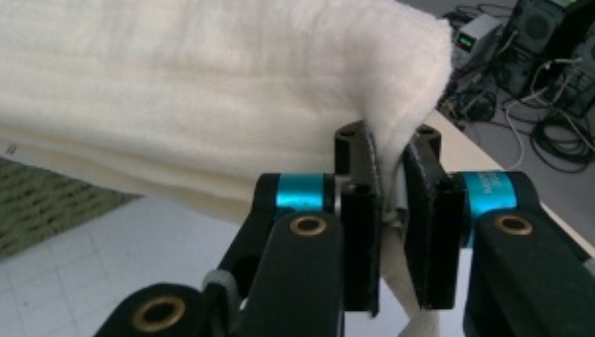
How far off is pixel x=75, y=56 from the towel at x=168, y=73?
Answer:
approximately 3.3 centimetres
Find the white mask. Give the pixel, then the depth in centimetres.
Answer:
not in view
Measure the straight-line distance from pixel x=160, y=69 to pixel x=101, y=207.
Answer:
approximately 19.4 centimetres
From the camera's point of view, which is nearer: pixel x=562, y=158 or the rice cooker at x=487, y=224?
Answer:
not in frame
